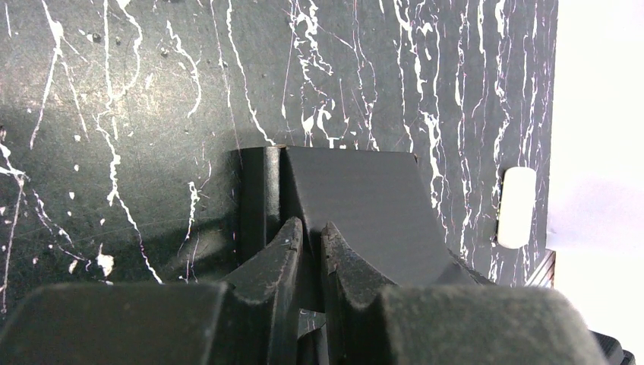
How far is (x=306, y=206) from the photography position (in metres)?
0.151

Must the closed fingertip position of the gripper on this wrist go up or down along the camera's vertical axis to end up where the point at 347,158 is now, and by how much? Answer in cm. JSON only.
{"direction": "up", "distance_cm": 3.3}

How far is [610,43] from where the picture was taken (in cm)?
50.3

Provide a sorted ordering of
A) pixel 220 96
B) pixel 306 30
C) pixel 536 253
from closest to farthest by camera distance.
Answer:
pixel 220 96
pixel 306 30
pixel 536 253

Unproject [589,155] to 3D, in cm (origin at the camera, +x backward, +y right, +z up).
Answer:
(-55.7, 47.0, 5.2)

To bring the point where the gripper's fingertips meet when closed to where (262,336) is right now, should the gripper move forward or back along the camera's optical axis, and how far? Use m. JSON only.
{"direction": "back", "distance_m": 0.097}

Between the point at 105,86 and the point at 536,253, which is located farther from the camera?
the point at 536,253

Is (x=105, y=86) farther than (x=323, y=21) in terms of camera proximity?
No

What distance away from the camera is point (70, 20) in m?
0.118

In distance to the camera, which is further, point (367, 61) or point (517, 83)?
point (517, 83)

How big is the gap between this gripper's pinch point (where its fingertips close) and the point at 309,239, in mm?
7

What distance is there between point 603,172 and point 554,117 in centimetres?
12.1

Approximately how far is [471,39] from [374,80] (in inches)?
6.51

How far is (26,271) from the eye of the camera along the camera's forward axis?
0.385ft

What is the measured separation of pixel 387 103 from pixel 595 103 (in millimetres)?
502

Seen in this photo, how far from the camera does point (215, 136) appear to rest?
0.523 ft

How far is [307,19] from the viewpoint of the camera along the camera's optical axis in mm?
189

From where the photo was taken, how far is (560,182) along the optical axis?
59.6 centimetres

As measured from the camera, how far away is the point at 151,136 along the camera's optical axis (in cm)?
14.0

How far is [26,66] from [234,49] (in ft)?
0.267

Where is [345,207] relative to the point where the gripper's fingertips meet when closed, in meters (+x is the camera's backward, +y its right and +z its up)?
(-0.018, 0.018, 0.006)

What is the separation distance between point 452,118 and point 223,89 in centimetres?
23.8

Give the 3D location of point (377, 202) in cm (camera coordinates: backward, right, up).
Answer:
(-18.5, 3.5, -1.0)

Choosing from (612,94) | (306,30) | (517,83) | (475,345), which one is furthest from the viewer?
(612,94)

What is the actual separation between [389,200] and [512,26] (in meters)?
0.345

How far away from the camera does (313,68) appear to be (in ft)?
0.641

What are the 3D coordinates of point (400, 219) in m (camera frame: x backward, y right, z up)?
(-0.193, 0.050, -0.020)
